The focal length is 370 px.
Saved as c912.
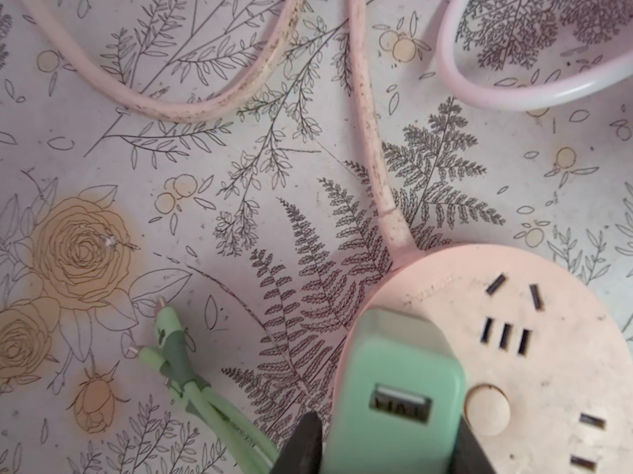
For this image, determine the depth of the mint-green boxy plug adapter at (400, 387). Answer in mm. 76 mm.
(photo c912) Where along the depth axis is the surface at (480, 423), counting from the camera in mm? 102 mm.
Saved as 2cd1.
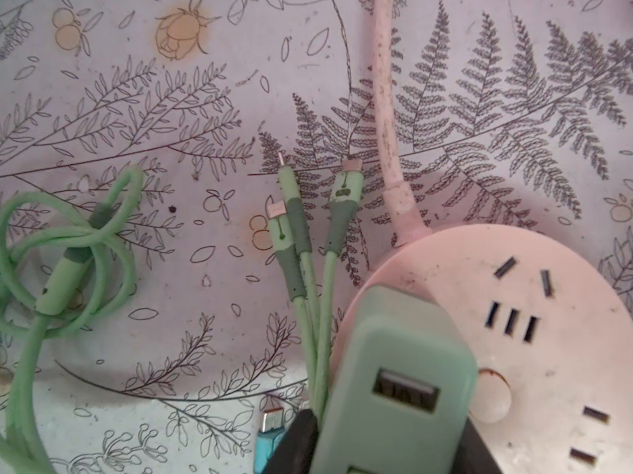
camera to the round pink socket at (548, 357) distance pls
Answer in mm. 95 mm.
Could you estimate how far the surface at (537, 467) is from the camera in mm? 98 mm.
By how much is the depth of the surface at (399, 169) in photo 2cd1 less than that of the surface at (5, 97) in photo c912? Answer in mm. 41 mm.
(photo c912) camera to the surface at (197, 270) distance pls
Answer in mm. 162 mm.
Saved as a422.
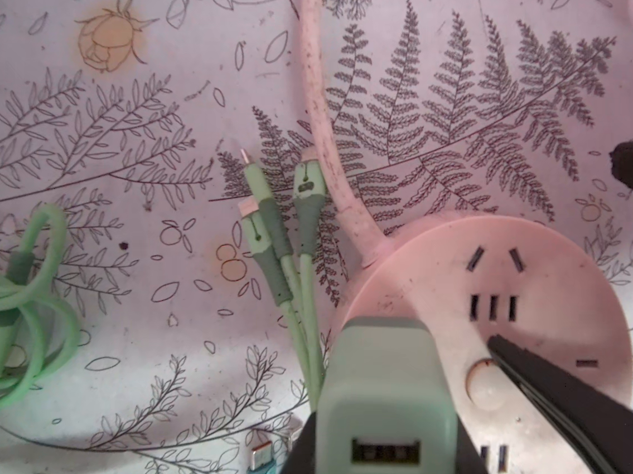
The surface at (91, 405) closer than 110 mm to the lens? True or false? False.
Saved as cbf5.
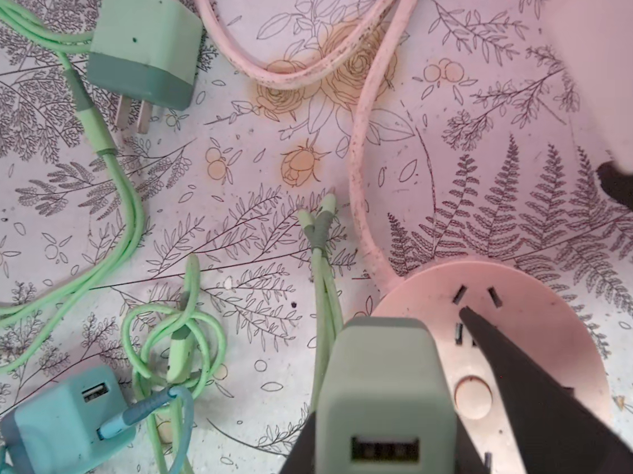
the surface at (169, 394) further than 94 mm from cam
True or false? True.
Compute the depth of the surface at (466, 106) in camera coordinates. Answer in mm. 162 mm.
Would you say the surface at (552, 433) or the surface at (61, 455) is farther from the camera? The surface at (61, 455).
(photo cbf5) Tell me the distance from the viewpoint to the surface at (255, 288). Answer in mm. 198 mm.
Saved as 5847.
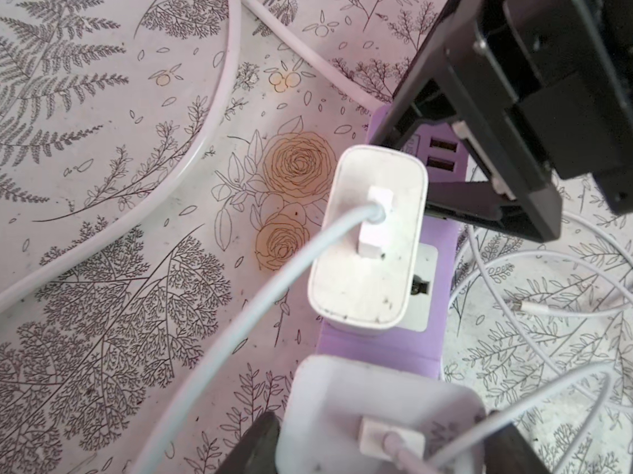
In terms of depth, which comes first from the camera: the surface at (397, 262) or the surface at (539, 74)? The surface at (539, 74).
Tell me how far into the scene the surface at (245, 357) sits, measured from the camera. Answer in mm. 181 mm.
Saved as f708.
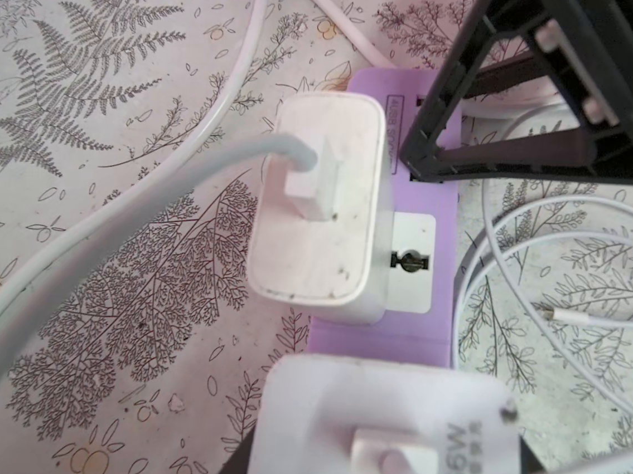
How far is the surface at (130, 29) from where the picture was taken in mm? 236 mm.
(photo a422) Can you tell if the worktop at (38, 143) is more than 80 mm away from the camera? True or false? True.
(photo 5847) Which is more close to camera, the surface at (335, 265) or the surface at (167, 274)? The surface at (335, 265).
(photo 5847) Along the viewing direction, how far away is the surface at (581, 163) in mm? 81 mm.
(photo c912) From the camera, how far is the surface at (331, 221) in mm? 153 mm.
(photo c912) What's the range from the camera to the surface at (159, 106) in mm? 166 mm.
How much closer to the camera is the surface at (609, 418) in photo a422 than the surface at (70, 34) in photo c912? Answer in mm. 103 mm.
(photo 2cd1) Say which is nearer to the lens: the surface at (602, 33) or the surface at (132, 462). The surface at (602, 33).
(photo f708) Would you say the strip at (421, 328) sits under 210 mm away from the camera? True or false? True.
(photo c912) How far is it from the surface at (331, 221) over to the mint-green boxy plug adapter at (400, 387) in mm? 85 mm.
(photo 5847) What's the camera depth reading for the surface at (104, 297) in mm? 196 mm.
